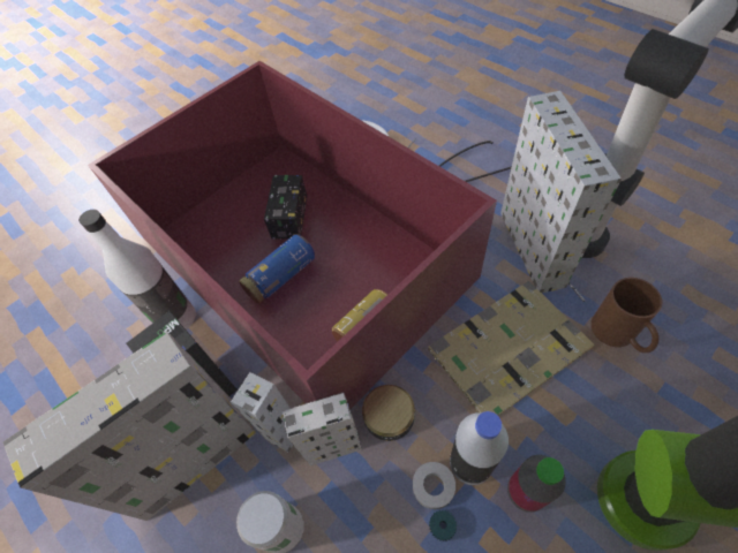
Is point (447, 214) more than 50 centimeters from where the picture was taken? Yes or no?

Yes.

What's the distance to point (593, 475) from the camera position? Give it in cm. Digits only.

72.5

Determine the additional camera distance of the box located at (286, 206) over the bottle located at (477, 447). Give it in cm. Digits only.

38.0

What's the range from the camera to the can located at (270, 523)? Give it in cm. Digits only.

61.1

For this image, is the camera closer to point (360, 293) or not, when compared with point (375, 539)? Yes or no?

No.

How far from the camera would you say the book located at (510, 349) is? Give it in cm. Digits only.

83.3

